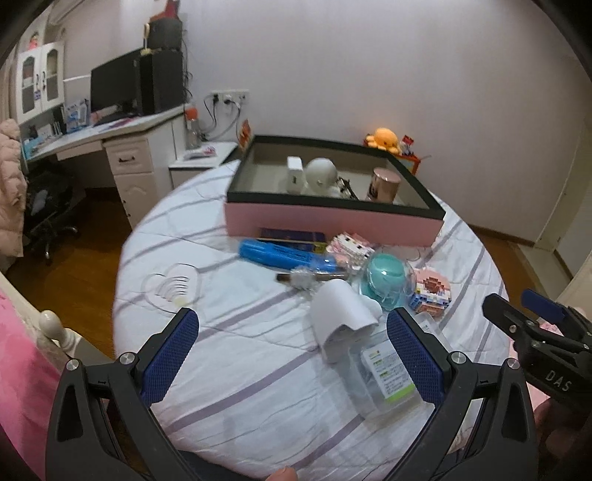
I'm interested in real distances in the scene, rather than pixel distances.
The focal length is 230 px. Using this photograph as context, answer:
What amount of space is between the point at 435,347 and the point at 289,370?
0.119 m

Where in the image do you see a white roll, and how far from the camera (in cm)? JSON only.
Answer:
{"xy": [342, 315], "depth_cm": 15.4}

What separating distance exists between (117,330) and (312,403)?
0.190 meters

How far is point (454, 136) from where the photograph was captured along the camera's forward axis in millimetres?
1171

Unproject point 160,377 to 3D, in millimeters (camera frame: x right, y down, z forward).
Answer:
(-48, 50, 64)

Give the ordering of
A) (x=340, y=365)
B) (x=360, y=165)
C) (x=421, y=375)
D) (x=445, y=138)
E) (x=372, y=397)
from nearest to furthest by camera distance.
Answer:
(x=421, y=375), (x=372, y=397), (x=340, y=365), (x=360, y=165), (x=445, y=138)

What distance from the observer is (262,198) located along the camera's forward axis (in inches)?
9.52

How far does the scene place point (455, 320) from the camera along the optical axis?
192 mm

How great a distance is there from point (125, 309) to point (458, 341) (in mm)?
339

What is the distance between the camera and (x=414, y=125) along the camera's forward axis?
1185 millimetres

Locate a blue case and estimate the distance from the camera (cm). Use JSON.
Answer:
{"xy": [285, 255], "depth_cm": 23.5}

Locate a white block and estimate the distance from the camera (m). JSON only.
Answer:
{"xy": [294, 174], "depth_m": 0.330}

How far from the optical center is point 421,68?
2.997 feet

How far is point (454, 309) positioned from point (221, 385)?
9.82 inches

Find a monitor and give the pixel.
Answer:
[115,89]

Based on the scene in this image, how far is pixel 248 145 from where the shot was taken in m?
0.359

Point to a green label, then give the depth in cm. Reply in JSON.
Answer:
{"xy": [386, 370], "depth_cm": 13.0}

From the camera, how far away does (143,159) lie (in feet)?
2.906

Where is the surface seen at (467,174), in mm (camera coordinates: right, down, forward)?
(1396, -545, 1335)

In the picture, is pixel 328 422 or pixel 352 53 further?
pixel 352 53

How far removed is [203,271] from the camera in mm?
222

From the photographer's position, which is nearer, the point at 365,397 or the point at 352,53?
the point at 365,397
